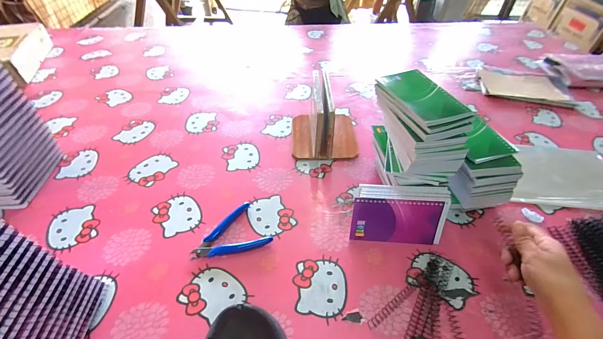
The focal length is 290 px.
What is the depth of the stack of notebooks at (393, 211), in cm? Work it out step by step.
Endpoints: (352, 210), (447, 215)
Actual size ≈ 14.5 cm
Apparent size = √((447 - 352)² + (215 - 210)²) = 95 px
Depth = focal length × actual size / apparent size = 290 × 14.5 / 95 = 44.3 cm
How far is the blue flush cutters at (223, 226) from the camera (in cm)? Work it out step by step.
Endpoints: (191, 259), (272, 237)
Actual size ≈ 13.1 cm
Apparent size = √((272 - 191)² + (259 - 237)²) = 84 px
Depth = focal length × actual size / apparent size = 290 × 13.1 / 84 = 45.2 cm
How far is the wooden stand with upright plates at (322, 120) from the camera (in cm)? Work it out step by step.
Endpoints: (322, 69), (322, 160)
Actual size ≈ 18.5 cm
Apparent size = 160 - 69 = 91 px
Depth = focal length × actual size / apparent size = 290 × 18.5 / 91 = 59.0 cm
